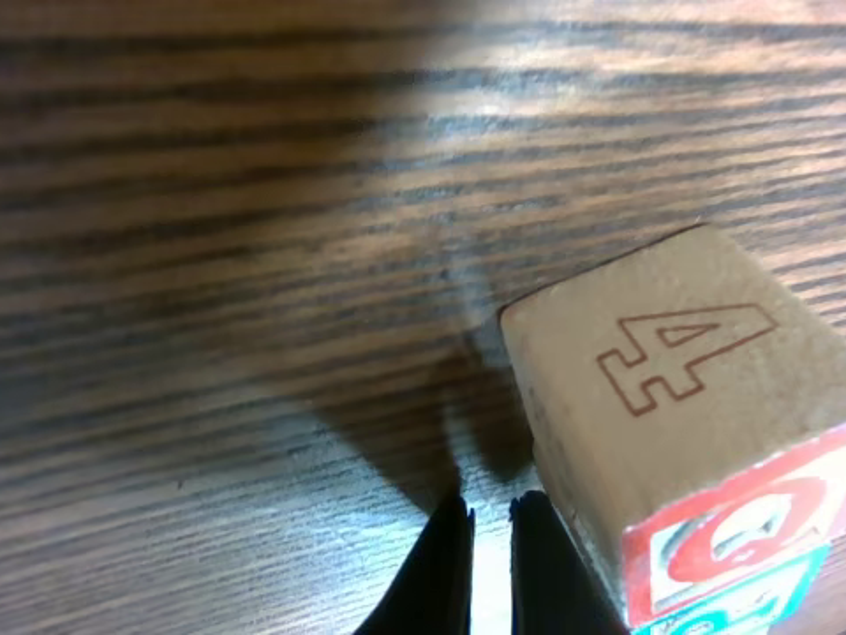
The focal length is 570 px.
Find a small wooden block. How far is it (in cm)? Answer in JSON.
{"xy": [718, 417], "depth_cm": 5.3}
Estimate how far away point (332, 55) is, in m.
0.04
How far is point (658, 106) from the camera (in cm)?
5.7
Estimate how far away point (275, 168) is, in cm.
4.9
